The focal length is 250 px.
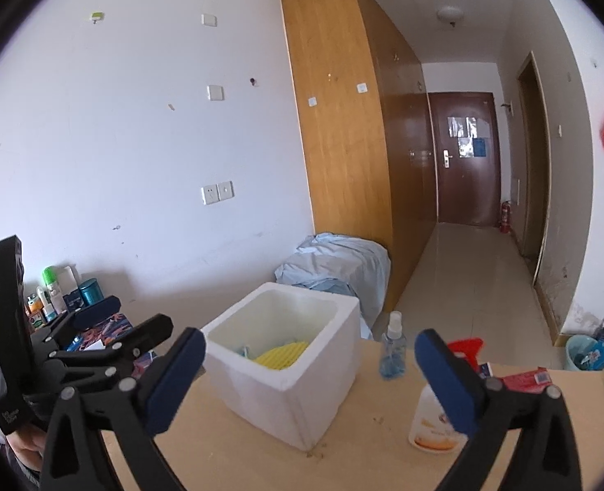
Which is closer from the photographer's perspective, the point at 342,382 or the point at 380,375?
the point at 342,382

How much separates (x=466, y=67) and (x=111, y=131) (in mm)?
4143

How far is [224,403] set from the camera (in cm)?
36.2

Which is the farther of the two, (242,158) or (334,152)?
(334,152)

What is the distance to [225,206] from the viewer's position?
3.999 ft

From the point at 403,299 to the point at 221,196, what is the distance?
59.16 inches

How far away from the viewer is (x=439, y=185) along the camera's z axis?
3.336 meters

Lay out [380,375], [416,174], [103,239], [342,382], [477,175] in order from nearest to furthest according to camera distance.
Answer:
[342,382]
[380,375]
[103,239]
[416,174]
[477,175]

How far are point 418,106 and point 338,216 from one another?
175.0cm

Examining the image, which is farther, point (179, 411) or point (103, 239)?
point (103, 239)

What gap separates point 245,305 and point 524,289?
2308mm

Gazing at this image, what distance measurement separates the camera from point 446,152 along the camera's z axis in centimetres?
309.1

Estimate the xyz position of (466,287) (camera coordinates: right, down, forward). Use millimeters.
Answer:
(1389, 341, 1785)

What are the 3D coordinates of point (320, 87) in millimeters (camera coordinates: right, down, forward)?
(114, -1039, 1422)

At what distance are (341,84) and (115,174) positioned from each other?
1.345 meters

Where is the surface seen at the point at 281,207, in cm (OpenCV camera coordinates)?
(-12.9, -23.7, 154.6)

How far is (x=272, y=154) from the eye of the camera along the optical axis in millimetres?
1447

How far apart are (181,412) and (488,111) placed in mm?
4195

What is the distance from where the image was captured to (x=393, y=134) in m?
1.478

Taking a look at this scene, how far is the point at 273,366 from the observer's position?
0.316 metres

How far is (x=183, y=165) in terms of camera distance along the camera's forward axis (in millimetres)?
1002

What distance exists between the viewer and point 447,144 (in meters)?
3.043

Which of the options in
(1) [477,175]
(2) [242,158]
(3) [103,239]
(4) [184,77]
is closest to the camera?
(3) [103,239]
